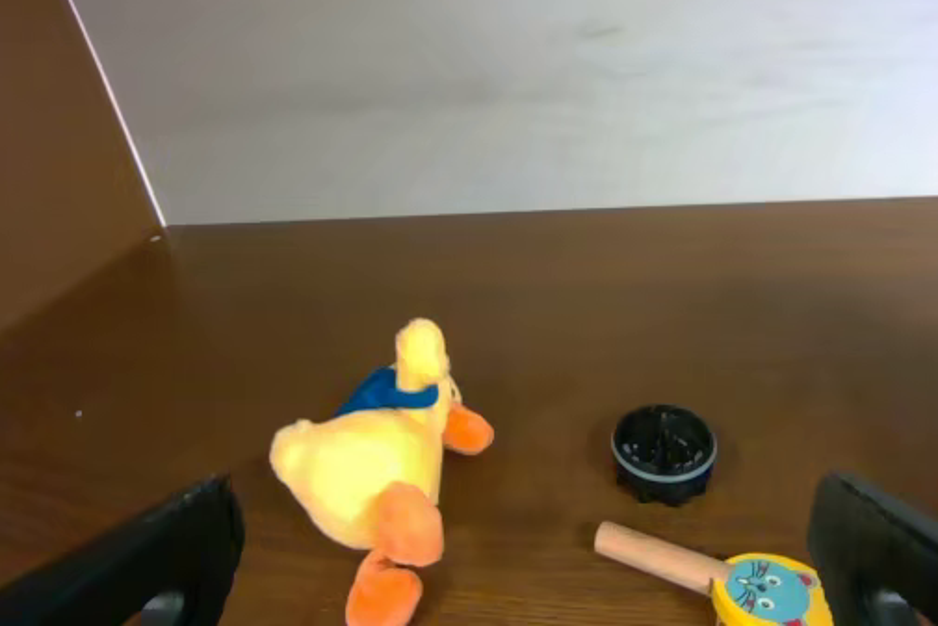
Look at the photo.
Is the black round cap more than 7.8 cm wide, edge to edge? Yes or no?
no
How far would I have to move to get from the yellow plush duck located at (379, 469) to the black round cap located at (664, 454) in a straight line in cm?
about 13.8 cm
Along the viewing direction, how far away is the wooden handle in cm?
about 26.2 cm
